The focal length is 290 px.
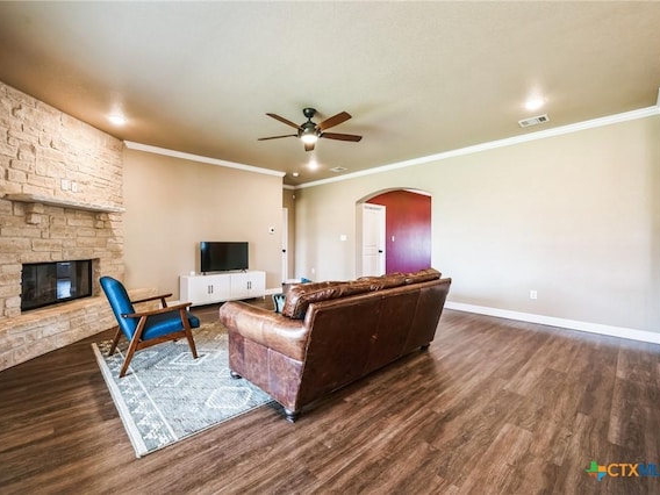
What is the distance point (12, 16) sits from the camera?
195 centimetres

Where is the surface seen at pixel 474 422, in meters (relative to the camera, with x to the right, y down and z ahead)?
(0.98, 1.20, 2.07)

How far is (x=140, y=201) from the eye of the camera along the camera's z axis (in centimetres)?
461

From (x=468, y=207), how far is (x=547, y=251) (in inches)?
51.5

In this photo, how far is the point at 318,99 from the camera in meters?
3.22

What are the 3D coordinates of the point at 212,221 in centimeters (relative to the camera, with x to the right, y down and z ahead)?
(-230, -51, 554)

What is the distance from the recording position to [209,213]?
550 centimetres

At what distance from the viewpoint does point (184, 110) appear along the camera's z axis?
3.44 m

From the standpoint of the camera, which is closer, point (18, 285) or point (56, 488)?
point (56, 488)

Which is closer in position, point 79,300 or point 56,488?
point 56,488

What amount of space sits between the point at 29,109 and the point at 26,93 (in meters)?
0.16

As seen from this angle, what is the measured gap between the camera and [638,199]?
3.80 meters

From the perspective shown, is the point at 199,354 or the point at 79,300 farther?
the point at 79,300

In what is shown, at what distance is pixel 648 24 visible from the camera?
2.27 m

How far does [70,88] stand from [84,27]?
122 centimetres

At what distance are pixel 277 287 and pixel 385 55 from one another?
5173 millimetres

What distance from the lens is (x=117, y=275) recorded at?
421cm

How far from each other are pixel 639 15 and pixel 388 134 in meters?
2.54

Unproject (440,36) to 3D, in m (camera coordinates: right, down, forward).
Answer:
(0.84, -1.62, 2.30)

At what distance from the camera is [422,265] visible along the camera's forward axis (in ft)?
27.2

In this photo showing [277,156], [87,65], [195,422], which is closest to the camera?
[195,422]

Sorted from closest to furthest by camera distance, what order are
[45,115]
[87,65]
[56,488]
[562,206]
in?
1. [56,488]
2. [87,65]
3. [45,115]
4. [562,206]

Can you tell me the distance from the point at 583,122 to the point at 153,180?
638cm
